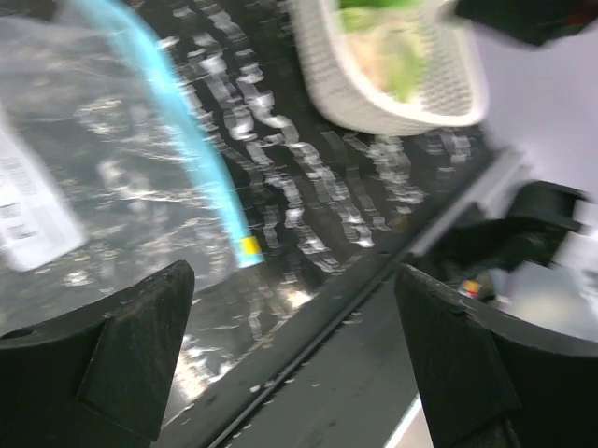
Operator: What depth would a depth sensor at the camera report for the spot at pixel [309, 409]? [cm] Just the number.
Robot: 32.9
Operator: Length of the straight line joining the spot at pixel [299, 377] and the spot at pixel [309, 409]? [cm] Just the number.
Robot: 2.9
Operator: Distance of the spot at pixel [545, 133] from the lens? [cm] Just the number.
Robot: 62.8
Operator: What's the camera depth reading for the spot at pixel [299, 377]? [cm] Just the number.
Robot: 33.3
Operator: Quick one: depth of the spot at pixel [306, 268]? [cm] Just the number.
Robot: 37.2
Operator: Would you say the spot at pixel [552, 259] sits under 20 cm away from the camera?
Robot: No
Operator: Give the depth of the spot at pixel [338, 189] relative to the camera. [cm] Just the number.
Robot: 42.4
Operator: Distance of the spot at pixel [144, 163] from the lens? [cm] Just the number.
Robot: 27.5
